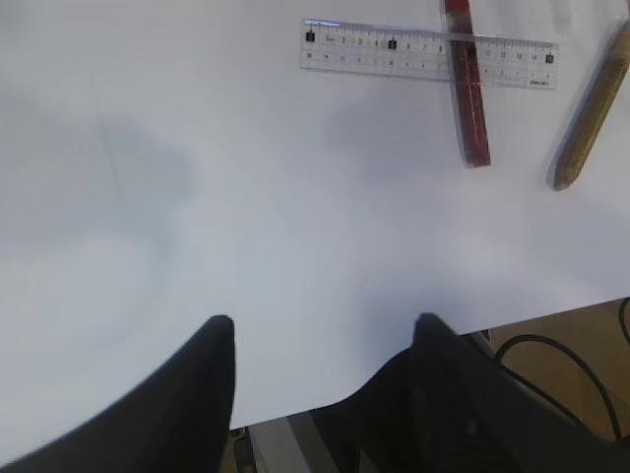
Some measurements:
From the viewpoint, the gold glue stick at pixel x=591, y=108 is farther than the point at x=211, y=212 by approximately 1.8 in.
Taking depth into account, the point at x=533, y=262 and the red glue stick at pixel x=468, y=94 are 4.9 in apart.
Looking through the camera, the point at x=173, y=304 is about 11.1 in away.
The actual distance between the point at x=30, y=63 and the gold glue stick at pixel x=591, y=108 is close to 13.6 in.
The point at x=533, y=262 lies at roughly 13.2 in from the camera.
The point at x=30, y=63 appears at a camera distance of 10.3 in.
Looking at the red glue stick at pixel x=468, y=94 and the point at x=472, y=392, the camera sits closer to the point at x=472, y=392.
